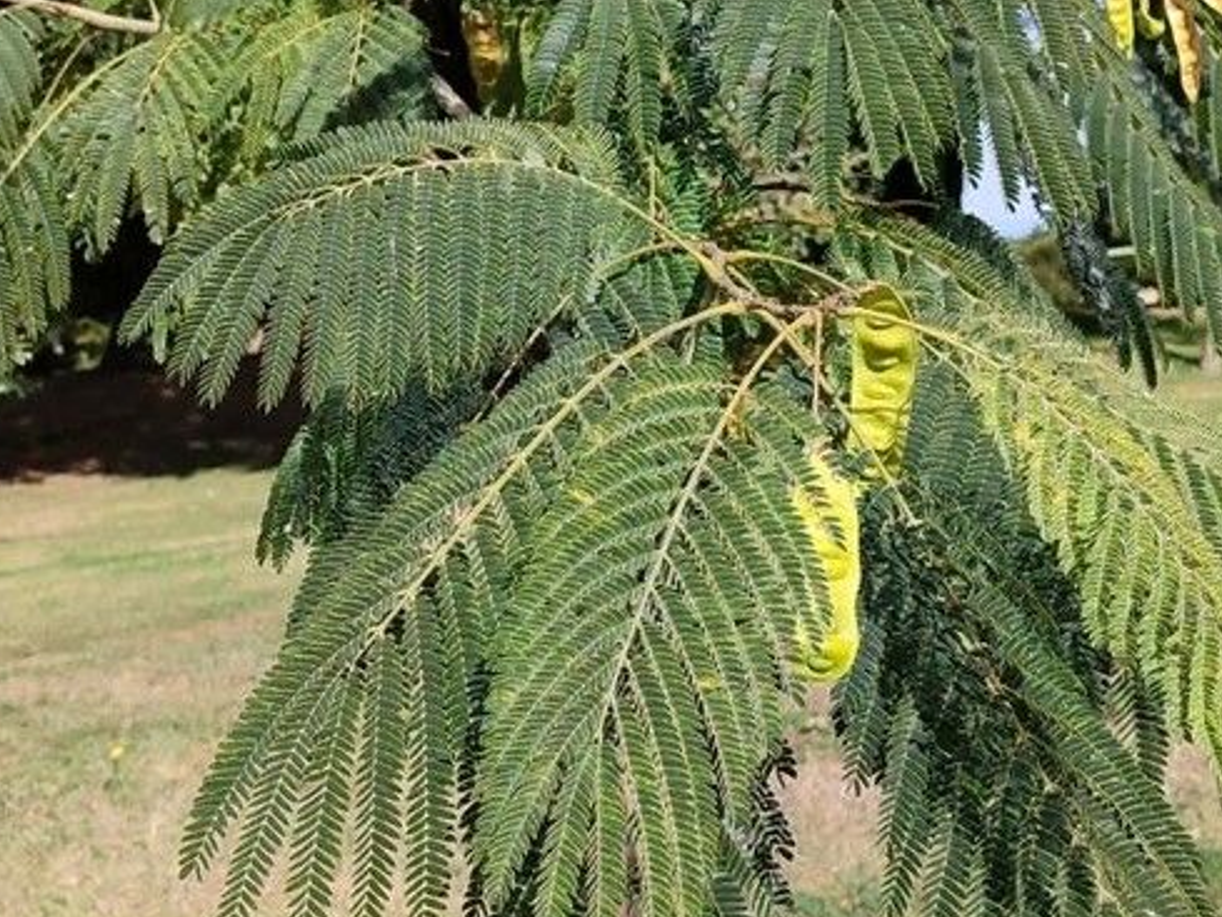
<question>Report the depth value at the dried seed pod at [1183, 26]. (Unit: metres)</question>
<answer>Approx. 1.927m.</answer>
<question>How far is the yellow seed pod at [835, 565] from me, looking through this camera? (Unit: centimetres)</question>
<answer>Approx. 144.6cm.</answer>
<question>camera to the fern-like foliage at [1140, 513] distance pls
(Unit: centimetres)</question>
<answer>Approx. 144.0cm.</answer>
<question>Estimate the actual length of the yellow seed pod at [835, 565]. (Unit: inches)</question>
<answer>Approx. 4.6in.</answer>
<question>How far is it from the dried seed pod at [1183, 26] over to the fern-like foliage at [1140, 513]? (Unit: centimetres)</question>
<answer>Approx. 59.5cm.</answer>
